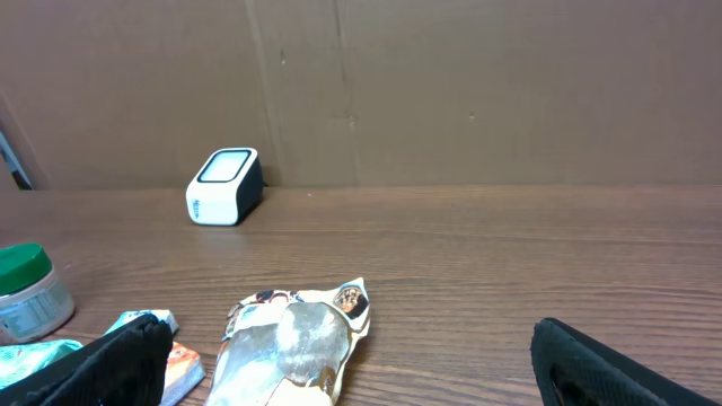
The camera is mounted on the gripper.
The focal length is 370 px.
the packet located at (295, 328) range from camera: 30.2 cm.
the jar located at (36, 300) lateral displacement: 32.6 cm to the left.
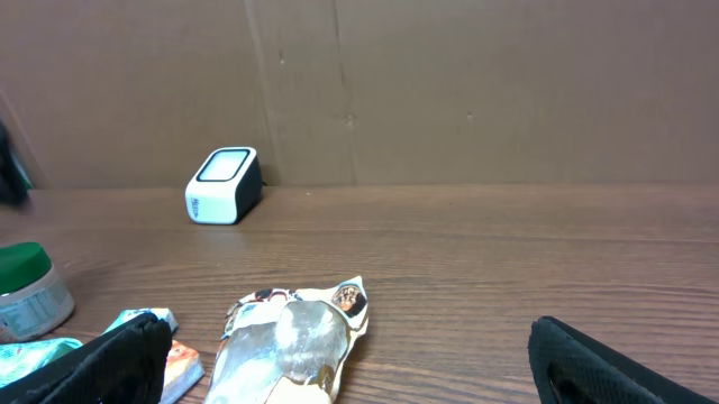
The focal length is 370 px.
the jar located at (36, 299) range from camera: 36.7 cm.
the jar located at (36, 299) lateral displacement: 32.7 cm to the left.
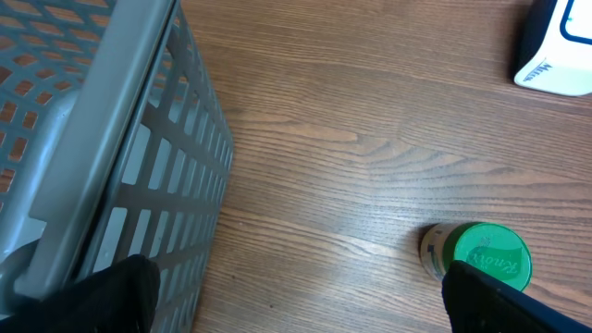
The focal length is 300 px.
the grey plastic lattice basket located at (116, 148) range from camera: 8.5 cm.
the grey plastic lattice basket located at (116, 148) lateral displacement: 5.0 cm to the left.
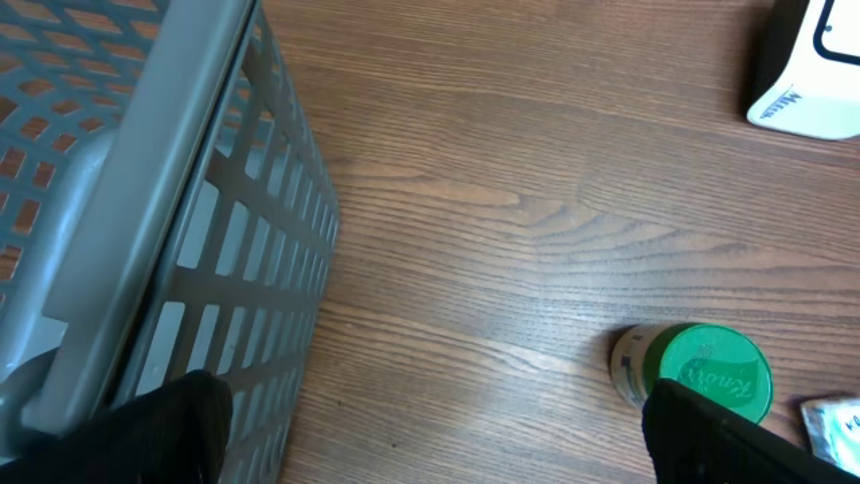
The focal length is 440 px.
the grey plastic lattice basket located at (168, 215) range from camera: 8.4 cm.
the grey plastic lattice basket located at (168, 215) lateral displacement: 5.0 cm to the left.
